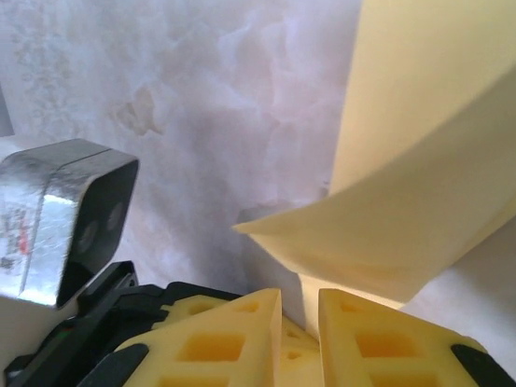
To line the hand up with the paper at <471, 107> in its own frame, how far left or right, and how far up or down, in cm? The sideways and vertical offset from the gripper's axis to the paper at <471, 107> is 3.9cm to the right and 4.9cm up.
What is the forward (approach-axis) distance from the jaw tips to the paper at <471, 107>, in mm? Along the tool axis, the paper at <471, 107> sits beyond the tool tip by 12mm.
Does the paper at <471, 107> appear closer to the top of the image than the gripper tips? Yes.
